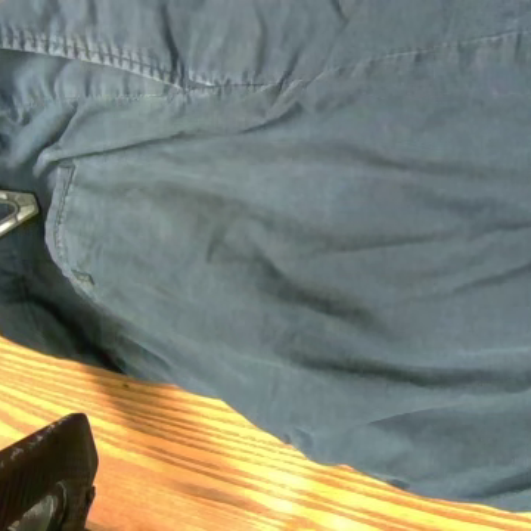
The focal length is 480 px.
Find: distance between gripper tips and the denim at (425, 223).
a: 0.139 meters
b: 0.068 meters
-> a
